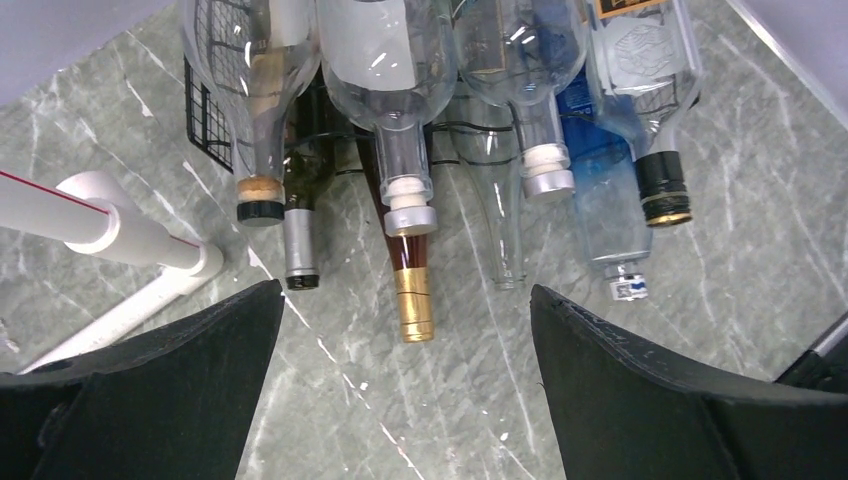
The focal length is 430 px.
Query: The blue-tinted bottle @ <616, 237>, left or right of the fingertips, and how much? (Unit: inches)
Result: right: 6.8 in
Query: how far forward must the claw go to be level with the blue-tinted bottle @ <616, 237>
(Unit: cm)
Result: approximately 16.2 cm
